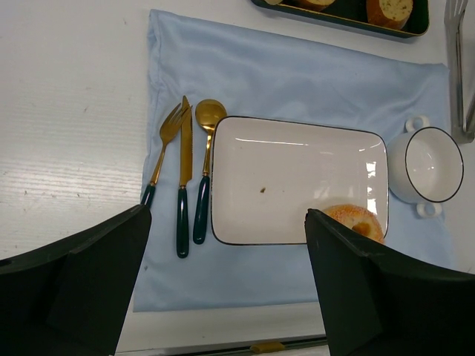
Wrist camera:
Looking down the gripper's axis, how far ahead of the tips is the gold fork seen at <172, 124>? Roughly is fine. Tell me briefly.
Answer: About 194 millimetres along the axis.
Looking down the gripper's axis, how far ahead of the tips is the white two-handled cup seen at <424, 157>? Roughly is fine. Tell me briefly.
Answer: About 227 millimetres along the axis.
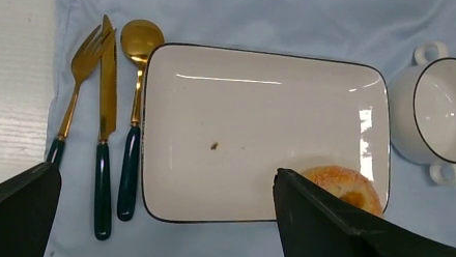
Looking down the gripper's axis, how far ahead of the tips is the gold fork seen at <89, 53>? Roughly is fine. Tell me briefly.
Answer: About 194 millimetres along the axis.
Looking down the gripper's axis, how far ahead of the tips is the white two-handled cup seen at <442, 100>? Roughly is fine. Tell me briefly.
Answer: About 226 millimetres along the axis.
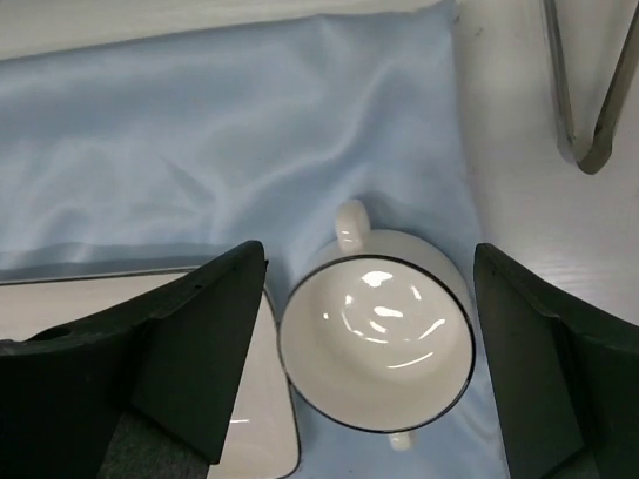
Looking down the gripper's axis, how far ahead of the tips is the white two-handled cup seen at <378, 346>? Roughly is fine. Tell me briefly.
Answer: About 28 millimetres along the axis.
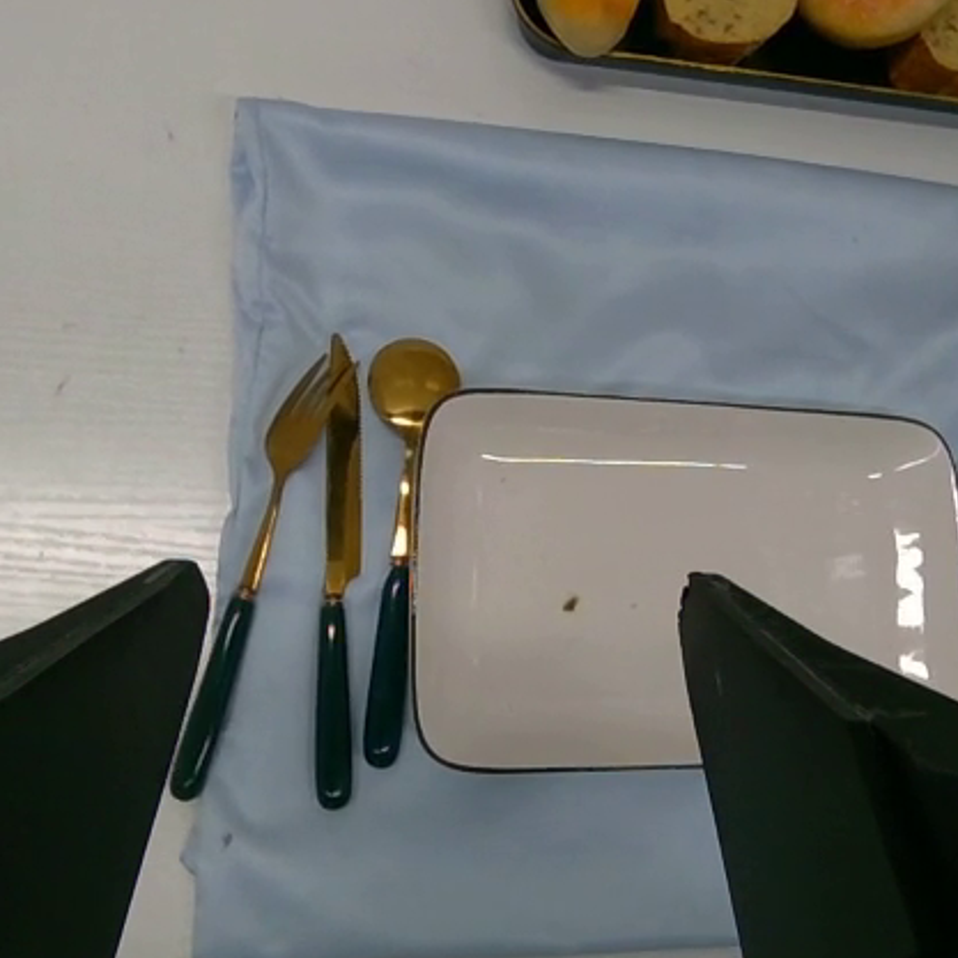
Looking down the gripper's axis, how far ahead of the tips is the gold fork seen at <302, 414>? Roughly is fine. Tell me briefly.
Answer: About 182 millimetres along the axis.
